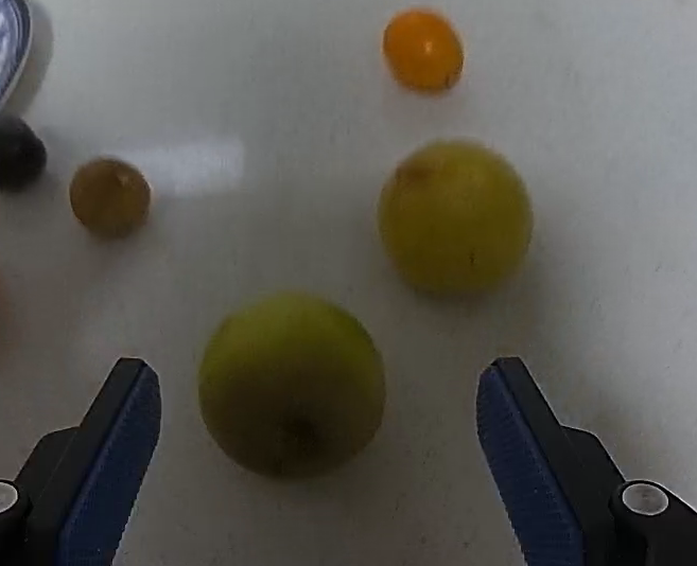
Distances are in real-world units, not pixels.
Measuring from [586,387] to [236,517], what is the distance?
0.114 metres

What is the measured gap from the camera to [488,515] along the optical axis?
176 mm

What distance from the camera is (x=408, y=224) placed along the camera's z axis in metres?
0.190

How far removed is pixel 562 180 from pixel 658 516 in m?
0.189

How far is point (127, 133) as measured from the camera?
257 mm

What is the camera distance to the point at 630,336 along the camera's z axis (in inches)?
8.18

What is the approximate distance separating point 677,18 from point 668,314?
0.200 meters

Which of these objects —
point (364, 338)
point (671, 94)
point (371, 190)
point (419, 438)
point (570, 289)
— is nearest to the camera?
point (364, 338)

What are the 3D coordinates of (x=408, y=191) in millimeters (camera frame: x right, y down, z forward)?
(18, -27, 189)

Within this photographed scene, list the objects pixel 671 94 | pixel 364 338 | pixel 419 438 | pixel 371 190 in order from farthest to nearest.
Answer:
pixel 671 94, pixel 371 190, pixel 419 438, pixel 364 338

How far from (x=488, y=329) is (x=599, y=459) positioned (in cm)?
12.2

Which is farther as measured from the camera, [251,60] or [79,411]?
[251,60]

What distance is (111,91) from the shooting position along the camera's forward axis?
27.1 cm

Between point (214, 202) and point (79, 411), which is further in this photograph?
point (214, 202)

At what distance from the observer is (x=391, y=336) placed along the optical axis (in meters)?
0.208

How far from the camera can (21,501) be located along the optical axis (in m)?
0.075

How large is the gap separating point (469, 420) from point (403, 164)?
8.0 cm

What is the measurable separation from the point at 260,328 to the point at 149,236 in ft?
0.302

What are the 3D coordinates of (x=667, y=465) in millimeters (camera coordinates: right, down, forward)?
(99, 60, 182)

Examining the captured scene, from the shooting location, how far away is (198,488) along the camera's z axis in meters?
0.180

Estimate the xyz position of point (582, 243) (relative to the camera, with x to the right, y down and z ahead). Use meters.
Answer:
(0.086, -0.013, 0.229)

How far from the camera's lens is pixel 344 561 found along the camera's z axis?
0.170 metres

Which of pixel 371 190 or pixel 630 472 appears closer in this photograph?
pixel 630 472
